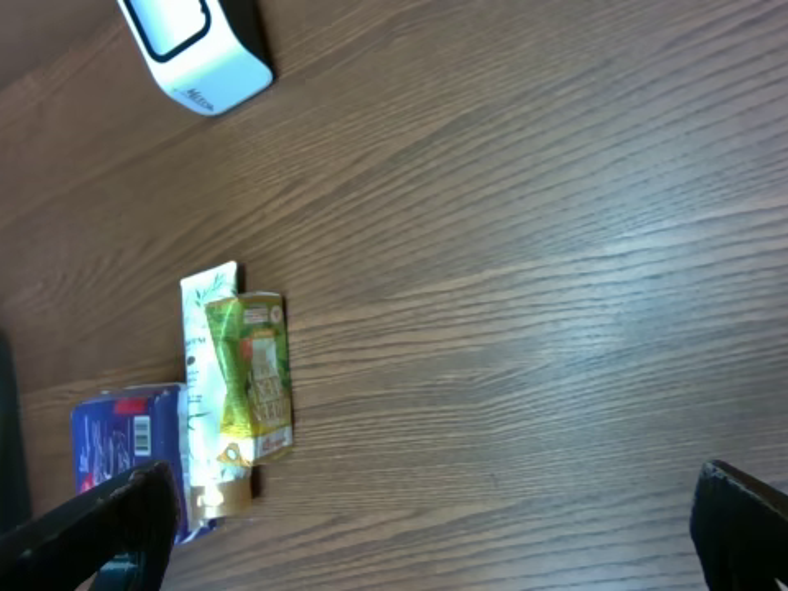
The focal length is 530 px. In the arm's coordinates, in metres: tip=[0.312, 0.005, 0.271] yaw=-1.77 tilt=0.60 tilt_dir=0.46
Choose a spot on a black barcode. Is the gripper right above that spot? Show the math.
Black barcode: at (143, 429)
Spot straight below the gripper: (596, 359)
Gap right in the picture ≈ -0.364 m
Gap up in the picture ≈ -0.070 m
Picture right, in the arm's axes = (cos(yaw), sin(yaw)) = (cos(-1.77), sin(-1.77)) = (-0.198, -0.980)
Picture up, in the arm's axes = (-sin(yaw), cos(yaw)) = (0.980, -0.198)
Move = gap right × picture right + gap up × picture up = -0.364 × (-0.198, -0.980) + (-0.070) × (0.980, -0.198) = (0.003, 0.371) m
Goal = tip + move = (0.312, 0.005) + (0.003, 0.371) = (0.315, 0.376) m
Distance to move = √(0.003² + 0.371²) = 0.371 m
Lined up (within 0.02 m)? 0.371 ≥ 0.02, so no
